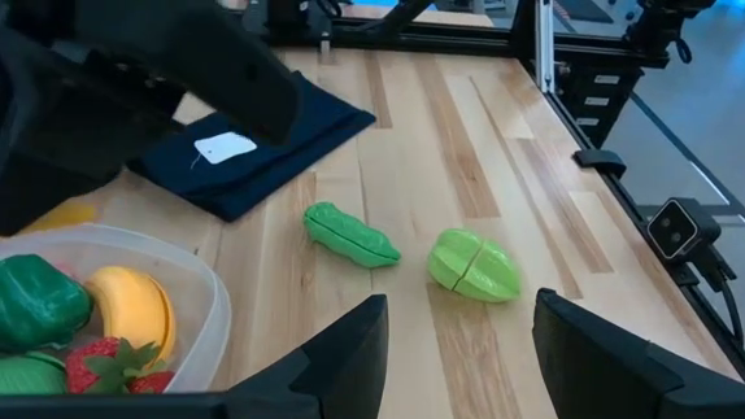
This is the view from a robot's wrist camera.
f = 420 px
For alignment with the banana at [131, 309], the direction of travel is left.
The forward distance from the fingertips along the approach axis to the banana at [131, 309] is 13 cm.
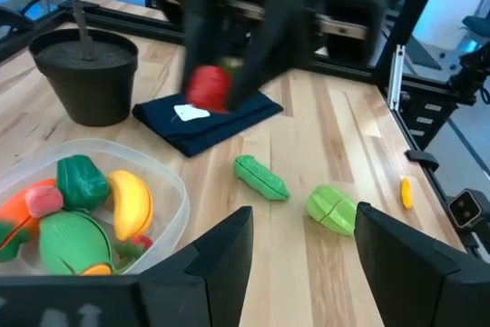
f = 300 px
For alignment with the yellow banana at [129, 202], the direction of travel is left.
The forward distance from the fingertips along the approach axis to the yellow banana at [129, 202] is 17 cm.
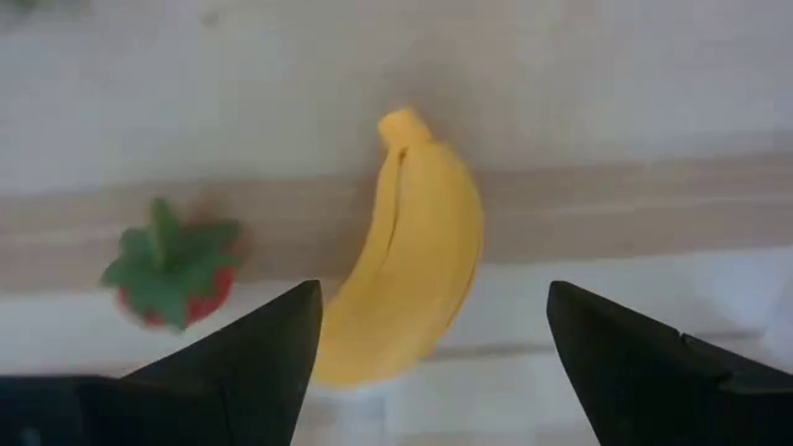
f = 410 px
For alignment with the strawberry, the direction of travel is left.
